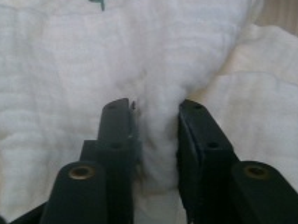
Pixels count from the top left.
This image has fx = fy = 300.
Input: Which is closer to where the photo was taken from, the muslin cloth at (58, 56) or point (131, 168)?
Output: point (131, 168)
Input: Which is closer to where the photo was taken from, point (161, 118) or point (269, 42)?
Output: point (161, 118)
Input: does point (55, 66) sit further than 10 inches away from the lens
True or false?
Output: false
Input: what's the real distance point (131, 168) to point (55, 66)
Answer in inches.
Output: roughly 2.3 inches
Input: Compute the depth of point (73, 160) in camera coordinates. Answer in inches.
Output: roughly 3.7 inches
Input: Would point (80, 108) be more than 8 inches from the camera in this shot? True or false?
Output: false
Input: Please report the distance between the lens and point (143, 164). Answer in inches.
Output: roughly 3.8 inches
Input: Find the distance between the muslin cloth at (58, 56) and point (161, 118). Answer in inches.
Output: roughly 2.0 inches
